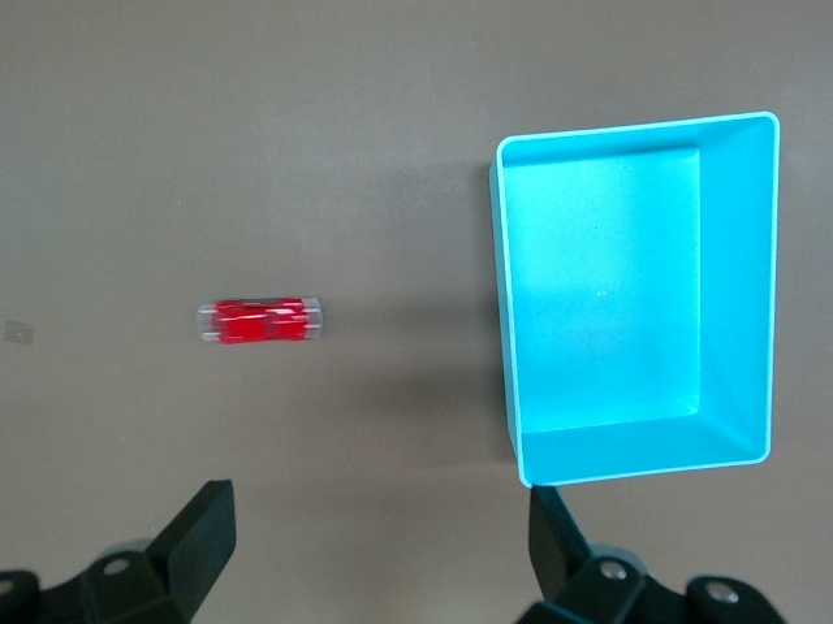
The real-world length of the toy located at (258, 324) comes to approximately 13.4 cm.
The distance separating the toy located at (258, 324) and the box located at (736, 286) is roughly 48.5 cm.
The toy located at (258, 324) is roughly 4.5 cm across.
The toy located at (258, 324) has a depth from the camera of 52.6 cm.
